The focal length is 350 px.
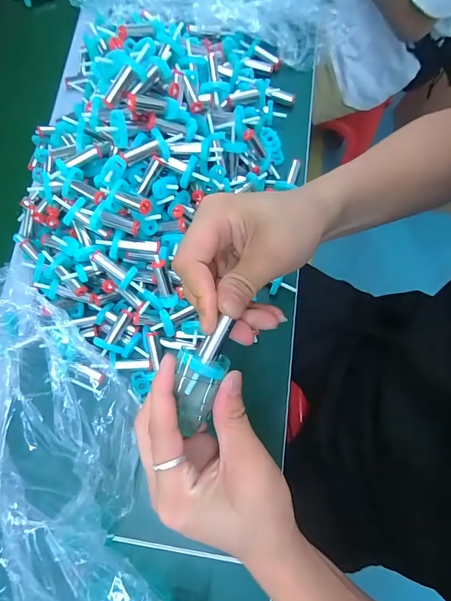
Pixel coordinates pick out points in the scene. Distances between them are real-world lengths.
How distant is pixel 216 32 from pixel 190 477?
0.529 m

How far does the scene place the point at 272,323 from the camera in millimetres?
235

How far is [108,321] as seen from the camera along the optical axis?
37.1 centimetres

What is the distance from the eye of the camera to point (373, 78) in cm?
70.9

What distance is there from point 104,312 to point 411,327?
0.351m

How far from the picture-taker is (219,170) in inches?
15.48

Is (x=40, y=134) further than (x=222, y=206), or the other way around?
(x=40, y=134)

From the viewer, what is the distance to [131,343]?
36.5cm

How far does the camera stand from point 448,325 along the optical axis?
0.393m

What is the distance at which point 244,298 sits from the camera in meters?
0.226

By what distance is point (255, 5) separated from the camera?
1.491 ft

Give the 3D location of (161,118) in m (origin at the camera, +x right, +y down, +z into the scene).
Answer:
(-0.066, -0.174, 0.342)

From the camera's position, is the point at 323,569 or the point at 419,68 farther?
the point at 419,68

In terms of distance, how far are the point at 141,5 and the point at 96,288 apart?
1.249 feet

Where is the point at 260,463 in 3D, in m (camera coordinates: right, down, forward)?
(0.020, 0.102, 0.214)

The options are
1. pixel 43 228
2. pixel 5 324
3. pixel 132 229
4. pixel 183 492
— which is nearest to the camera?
pixel 183 492

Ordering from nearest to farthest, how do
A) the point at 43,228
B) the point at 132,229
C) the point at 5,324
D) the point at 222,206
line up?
the point at 222,206
the point at 5,324
the point at 132,229
the point at 43,228

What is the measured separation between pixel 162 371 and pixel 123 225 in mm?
173

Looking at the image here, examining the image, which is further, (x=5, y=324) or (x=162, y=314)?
(x=162, y=314)

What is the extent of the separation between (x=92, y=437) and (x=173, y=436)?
0.125m

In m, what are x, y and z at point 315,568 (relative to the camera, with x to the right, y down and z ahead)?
(0.055, 0.169, 0.218)

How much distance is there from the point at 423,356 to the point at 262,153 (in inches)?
11.45

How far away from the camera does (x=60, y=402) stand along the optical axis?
27.5 centimetres
